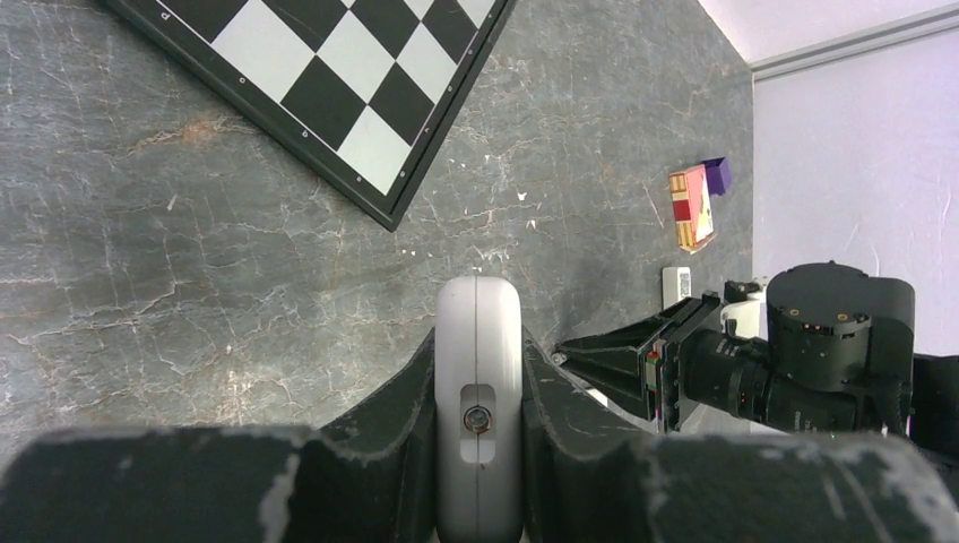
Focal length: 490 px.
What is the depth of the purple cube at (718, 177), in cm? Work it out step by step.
Real span: about 4.9 cm
Edge pixels: (714, 158), (722, 195)
Span in the image = sqrt((722 - 714)^2 + (195 - 158)^2) = 38 px
Depth = focal length * real span / span in the image = 490 * 4.9 / 38 = 63.2 cm
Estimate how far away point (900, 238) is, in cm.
71.8
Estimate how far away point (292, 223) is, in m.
0.258
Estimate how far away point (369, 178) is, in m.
0.268
